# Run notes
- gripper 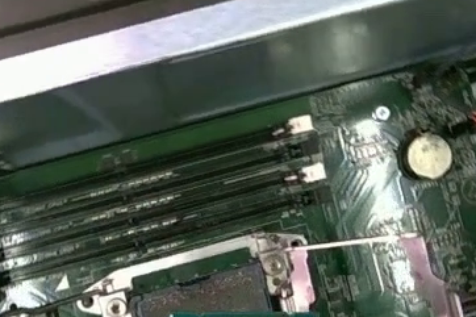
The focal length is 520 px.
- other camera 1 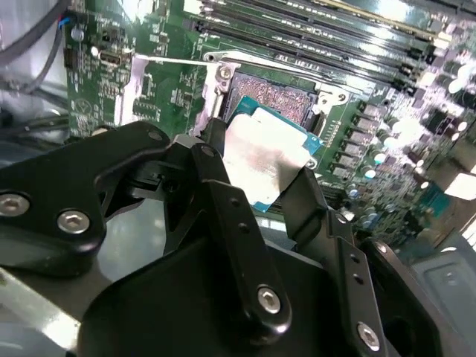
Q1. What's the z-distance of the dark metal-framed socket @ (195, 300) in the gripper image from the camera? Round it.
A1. 23 centimeters.

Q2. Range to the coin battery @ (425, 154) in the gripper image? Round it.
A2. 23 centimeters.

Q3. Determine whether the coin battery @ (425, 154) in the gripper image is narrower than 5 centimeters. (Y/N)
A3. Y.

